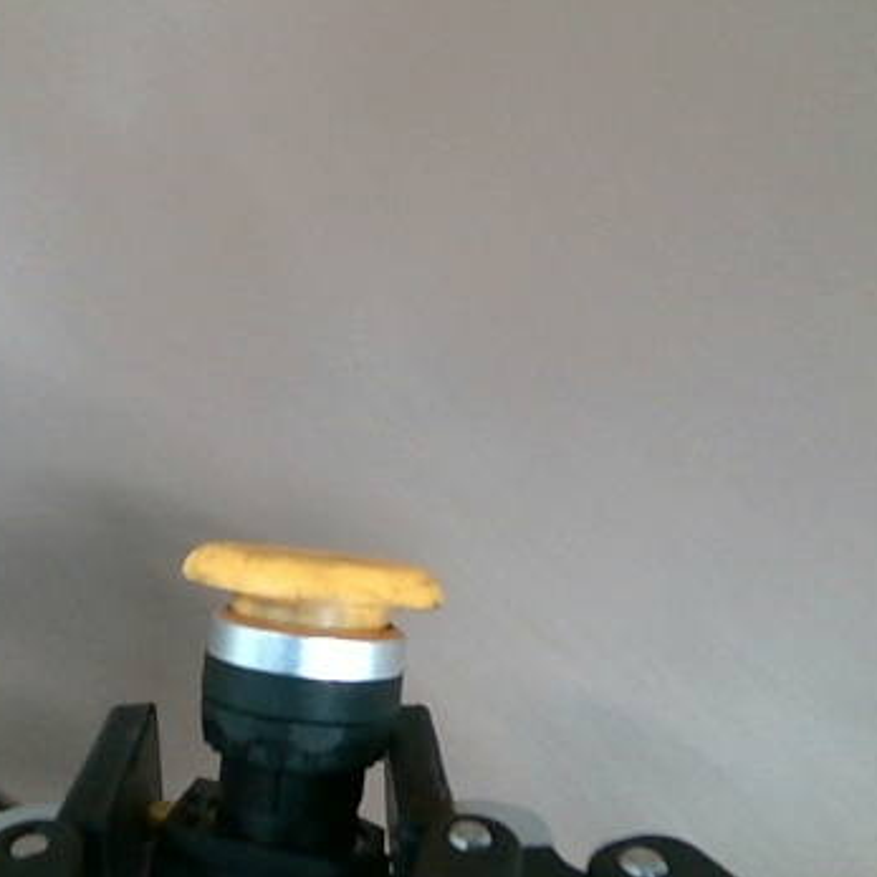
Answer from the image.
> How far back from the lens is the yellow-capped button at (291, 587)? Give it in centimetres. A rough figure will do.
roughly 13 centimeters
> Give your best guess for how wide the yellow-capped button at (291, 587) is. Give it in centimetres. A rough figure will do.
roughly 1 centimeter
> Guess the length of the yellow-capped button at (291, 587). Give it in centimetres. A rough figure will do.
roughly 4 centimeters
